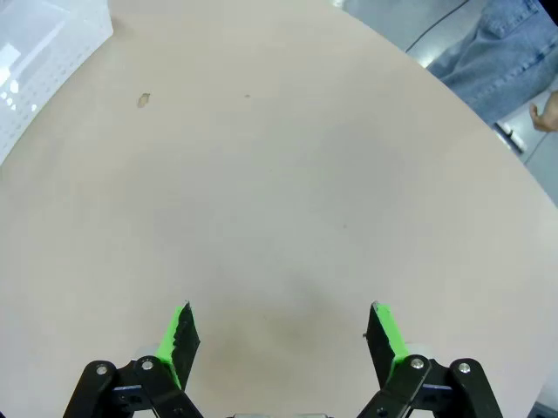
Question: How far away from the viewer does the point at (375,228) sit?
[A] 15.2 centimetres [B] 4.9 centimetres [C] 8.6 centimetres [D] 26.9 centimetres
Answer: D

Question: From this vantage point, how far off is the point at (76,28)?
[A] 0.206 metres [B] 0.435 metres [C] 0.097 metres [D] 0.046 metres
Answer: A

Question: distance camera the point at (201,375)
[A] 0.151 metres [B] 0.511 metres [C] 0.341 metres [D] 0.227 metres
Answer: D

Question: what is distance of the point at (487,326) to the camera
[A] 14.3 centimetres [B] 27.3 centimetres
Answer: B

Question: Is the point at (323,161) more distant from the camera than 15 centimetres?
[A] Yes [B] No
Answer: A

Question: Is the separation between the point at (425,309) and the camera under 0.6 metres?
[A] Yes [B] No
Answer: A

